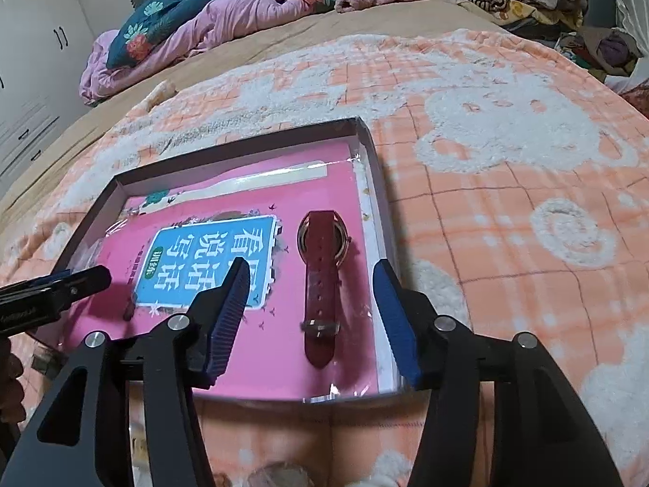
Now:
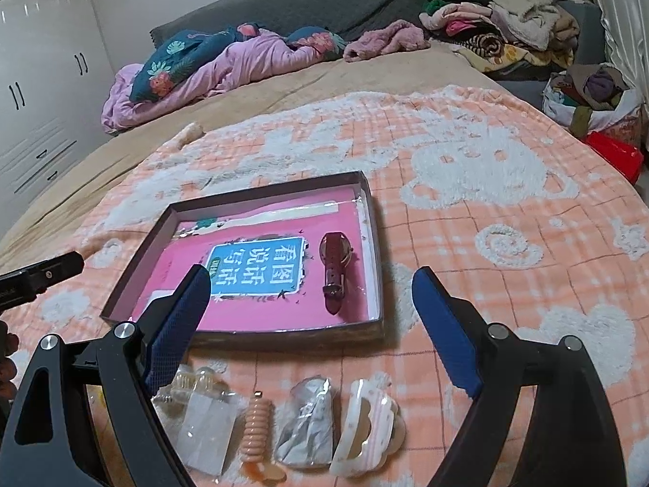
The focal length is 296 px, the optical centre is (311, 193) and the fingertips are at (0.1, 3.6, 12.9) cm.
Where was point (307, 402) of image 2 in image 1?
out of view
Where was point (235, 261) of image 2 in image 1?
[180, 253]
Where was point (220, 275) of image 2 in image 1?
[160, 274]
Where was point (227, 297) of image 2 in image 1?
[165, 309]
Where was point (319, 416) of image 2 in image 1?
out of view
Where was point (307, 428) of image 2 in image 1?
out of view
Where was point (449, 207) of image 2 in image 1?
[488, 171]
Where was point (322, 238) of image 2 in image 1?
[303, 219]
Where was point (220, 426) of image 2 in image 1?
out of view
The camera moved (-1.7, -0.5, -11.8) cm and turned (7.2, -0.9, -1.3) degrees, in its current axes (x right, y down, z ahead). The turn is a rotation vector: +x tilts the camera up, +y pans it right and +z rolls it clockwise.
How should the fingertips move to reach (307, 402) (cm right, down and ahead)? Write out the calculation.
Match in image 1: out of view, so can't triangulate
Depth by eye ~ 17.3 cm
Right of the camera ~ -0.3 cm
Down from the camera ~ 15.0 cm
From the fingertips = (right, down, depth) - fingertips = (-0.3, 15.0, 17.3) - (0.1, 3.6, 12.9) = (-0.4, 11.4, 4.4) cm
Between the fingers? no
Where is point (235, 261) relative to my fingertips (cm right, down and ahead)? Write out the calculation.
Match in image 1: (180, 253)
Lens distortion: too large to triangulate
Depth by eye ~ 33.8 cm
Right of the camera ~ -9.0 cm
Down from the camera ~ 8.1 cm
From the fingertips = (right, down, depth) - fingertips = (-9.0, 8.1, 33.8) - (0.1, 3.6, 12.9) = (-9.1, 4.5, 20.9) cm
Between the fingers? no
